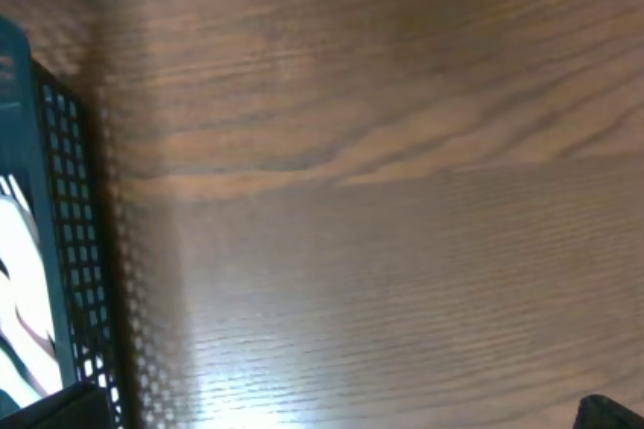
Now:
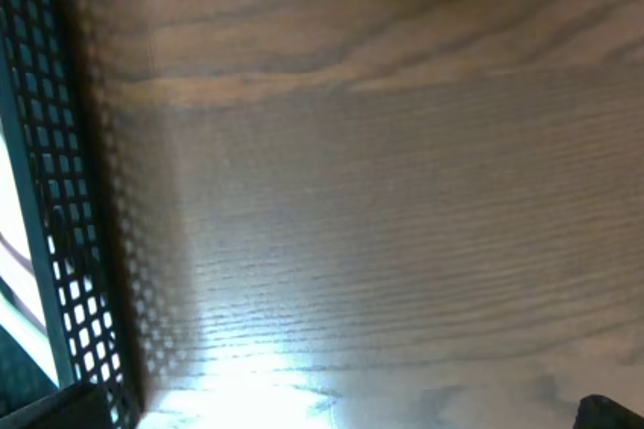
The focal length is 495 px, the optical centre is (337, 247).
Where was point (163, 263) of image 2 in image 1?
[166, 340]
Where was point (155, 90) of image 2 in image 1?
[164, 186]
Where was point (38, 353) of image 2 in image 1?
hidden
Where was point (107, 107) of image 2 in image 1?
[120, 200]
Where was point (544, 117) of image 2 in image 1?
[506, 207]
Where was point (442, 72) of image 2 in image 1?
[416, 169]
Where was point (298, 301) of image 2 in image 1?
[291, 374]
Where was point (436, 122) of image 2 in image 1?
[412, 212]
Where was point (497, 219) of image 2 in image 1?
[470, 297]
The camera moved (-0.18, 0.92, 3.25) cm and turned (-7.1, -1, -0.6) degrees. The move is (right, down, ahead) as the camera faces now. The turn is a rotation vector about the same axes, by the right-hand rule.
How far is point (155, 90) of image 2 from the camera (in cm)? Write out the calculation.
Same point in image 1: (164, 186)
Lens distortion: small
Corrected for the turn = (164, 186) rotated by (7.1, 1, 0.6) degrees = (171, 121)
Shift in y = 121 − 90 = 31 px
Pixels from centre = 121 − 247 = -126 px
Depth = (focal length × move down − pixels from centre × move ahead) ÷ shift = (495 × 0.92 − (-126) × 3.25) ÷ 31 = (455.4 − (-409.5)) ÷ 31 = 864.9 ÷ 31 = 27.9 cm
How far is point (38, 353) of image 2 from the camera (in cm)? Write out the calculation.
Same point in image 1: hidden, so can't triangulate
Estimated depth ≈ 27.9 cm
